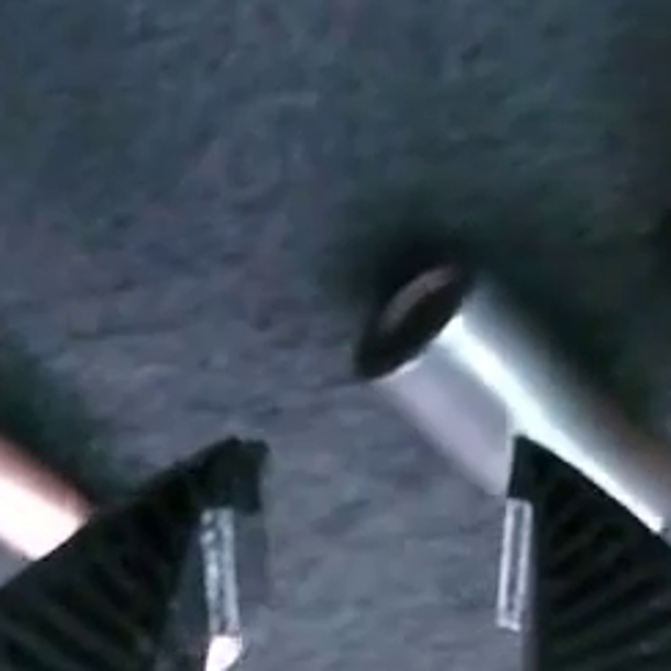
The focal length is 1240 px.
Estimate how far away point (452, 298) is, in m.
0.157
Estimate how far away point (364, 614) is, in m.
0.181
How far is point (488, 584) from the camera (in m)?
0.183
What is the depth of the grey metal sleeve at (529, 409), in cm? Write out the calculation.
Real size ≈ 2.0 cm
Edge pixels: (469, 473), (571, 365)
Size in pixels = √((571 - 469)² + (473 - 365)²) = 149 px
Distance = focal length · real size / size in pixels = 1240 · 2.0 / 149 = 16.6 cm
